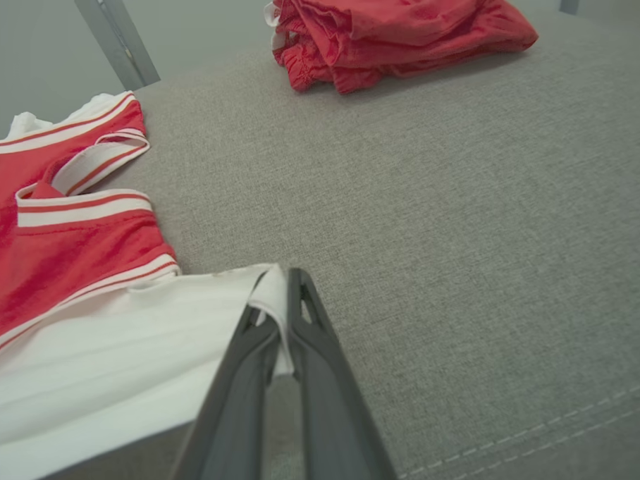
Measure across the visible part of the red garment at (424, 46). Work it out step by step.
Physical span ≈ 19.0 cm
Edge pixels: (281, 46), (528, 46)
Span in the image = 528 - 281 = 247 px
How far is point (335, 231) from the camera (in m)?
0.17
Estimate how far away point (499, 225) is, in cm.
15.6
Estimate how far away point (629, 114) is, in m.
0.18
